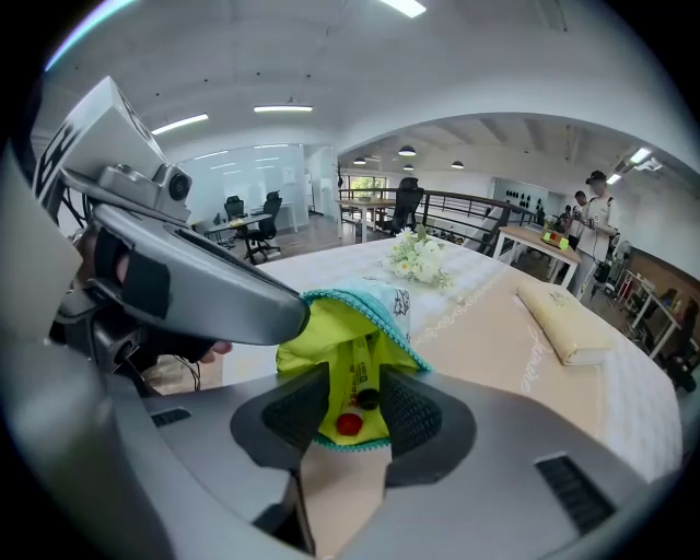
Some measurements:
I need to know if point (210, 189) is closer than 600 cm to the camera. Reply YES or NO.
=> YES
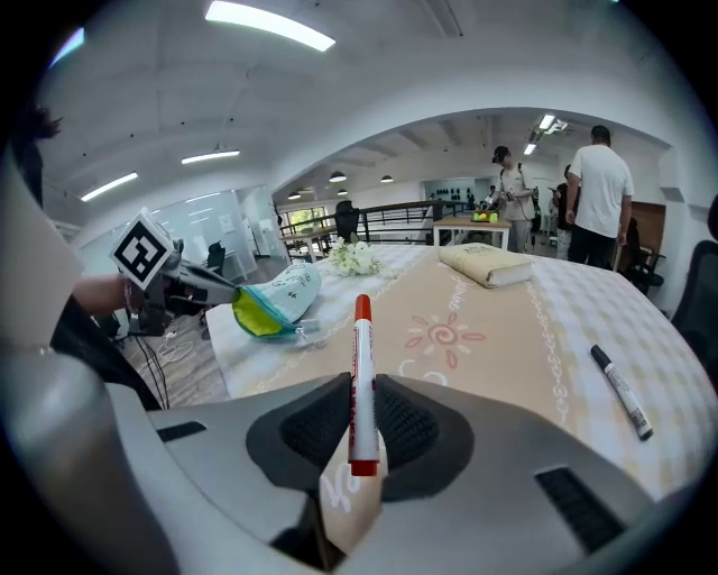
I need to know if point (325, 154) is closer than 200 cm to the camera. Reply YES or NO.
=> NO
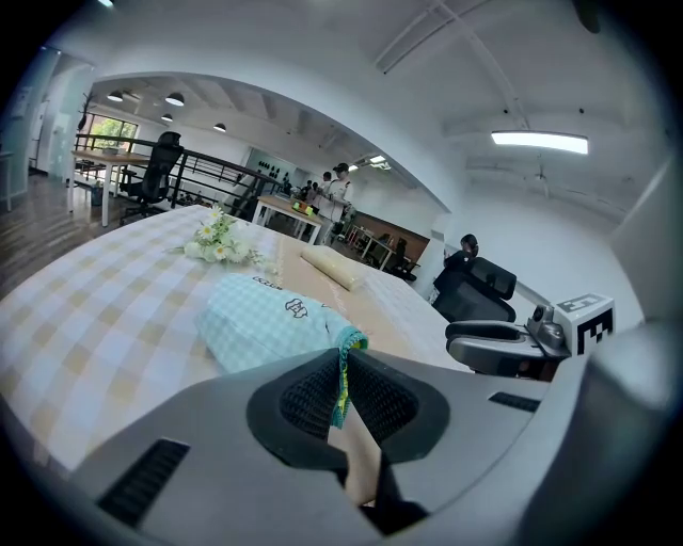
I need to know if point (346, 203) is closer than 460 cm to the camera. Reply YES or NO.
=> YES
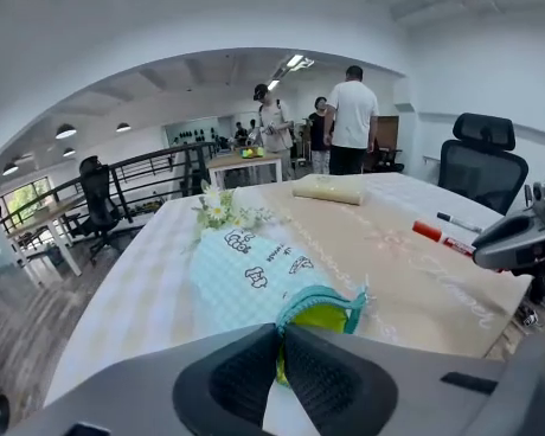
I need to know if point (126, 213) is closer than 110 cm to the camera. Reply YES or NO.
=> NO
